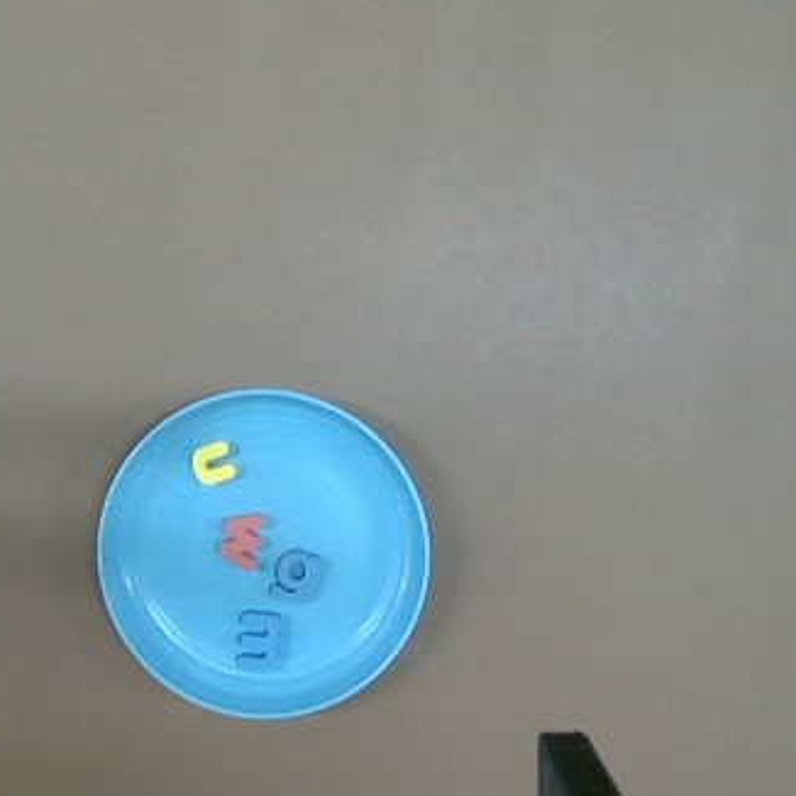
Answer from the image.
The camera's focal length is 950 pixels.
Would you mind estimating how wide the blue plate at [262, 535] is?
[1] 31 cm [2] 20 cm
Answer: [2]
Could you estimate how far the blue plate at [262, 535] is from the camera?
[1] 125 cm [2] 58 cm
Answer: [2]
